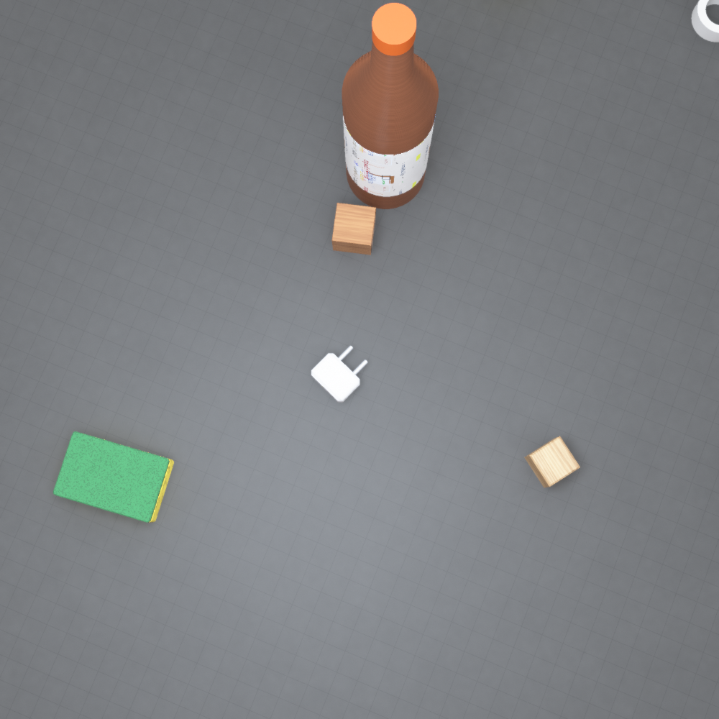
Measure the sponge near (x=113, y=477) to point (x=677, y=653), straight line.
Answer:
20.8 inches
Where along the depth axis is point (x=484, y=656), counting from the camera?
Answer:
36.4 inches
Estimate the distance from the camera to the plug near (x=337, y=375).
Answer:
37.1 inches
Length of the straight line joining the cube near (x=354, y=229) and the plug near (x=337, y=375)?
Answer:
5.3 inches
